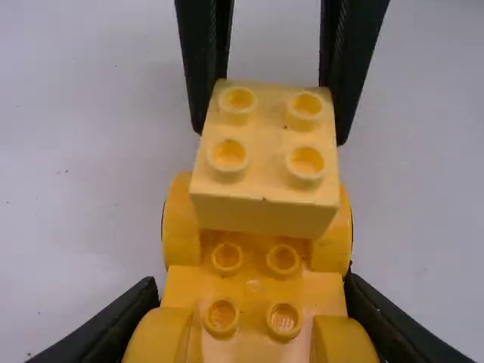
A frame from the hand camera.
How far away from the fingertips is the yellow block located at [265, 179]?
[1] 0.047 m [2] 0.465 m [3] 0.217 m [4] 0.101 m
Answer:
[1] 0.047 m
